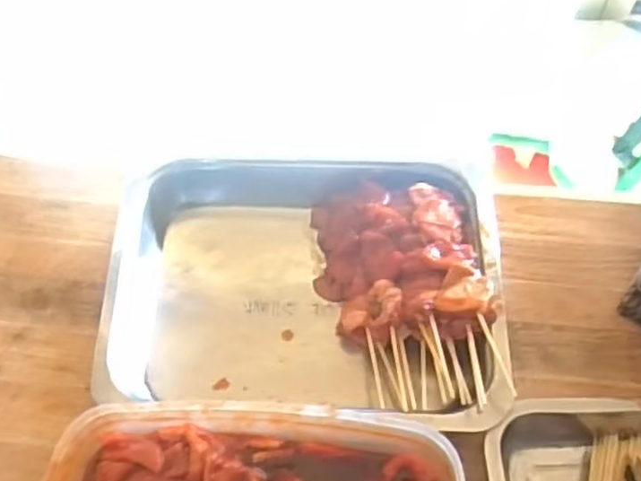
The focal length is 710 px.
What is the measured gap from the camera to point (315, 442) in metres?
0.505

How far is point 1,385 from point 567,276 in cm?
51.5

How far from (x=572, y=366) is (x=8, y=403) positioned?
49.4cm

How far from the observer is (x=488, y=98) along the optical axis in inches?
53.30

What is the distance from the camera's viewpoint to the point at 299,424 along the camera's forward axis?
0.493 m

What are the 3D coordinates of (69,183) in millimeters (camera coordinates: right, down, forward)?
(-254, -53, 713)

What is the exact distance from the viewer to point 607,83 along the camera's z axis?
120.1 centimetres

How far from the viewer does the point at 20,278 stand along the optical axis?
0.657 m

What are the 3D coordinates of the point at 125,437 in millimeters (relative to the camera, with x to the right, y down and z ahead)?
(-145, 146, 501)

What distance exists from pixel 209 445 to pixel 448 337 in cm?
21.4

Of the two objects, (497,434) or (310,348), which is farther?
(310,348)

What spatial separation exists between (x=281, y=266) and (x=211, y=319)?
8.4cm

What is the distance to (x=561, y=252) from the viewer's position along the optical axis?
67.1 cm

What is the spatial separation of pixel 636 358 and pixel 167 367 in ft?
1.343

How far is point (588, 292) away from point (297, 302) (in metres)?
0.266

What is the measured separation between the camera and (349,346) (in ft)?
2.104

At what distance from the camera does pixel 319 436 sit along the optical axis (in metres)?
0.496

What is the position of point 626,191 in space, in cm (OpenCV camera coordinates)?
(50.2, -7.2, 121.8)

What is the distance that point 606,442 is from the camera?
22.17 inches
